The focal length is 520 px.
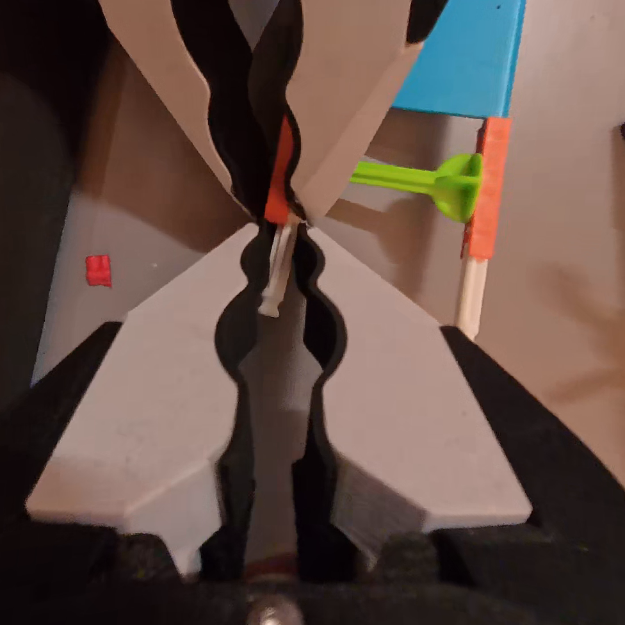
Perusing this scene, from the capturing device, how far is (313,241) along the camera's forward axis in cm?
11.8

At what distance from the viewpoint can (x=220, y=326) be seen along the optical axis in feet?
0.31

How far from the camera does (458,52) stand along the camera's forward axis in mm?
133

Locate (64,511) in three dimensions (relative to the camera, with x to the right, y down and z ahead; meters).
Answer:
(-0.031, 0.024, 0.064)

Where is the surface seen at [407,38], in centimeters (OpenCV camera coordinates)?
(1.6, -4.7, 8.5)

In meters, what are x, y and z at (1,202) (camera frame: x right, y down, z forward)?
(-0.078, -0.028, 0.121)

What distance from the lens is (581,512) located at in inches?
2.69

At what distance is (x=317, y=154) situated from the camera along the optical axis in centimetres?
11.0

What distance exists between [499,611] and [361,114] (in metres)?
0.08

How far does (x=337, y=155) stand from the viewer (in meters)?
0.11

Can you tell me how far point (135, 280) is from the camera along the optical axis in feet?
0.49

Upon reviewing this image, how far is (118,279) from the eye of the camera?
148 millimetres

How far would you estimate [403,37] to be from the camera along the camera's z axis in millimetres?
84
